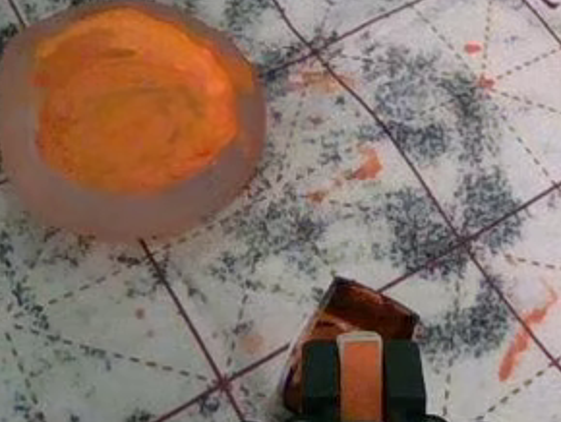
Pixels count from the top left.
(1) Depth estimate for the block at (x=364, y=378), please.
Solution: around 15.6 centimetres
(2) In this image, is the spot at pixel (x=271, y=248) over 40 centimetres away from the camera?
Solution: no
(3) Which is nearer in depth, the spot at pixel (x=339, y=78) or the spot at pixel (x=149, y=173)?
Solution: the spot at pixel (x=149, y=173)
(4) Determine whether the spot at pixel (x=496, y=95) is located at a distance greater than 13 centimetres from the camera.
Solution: yes
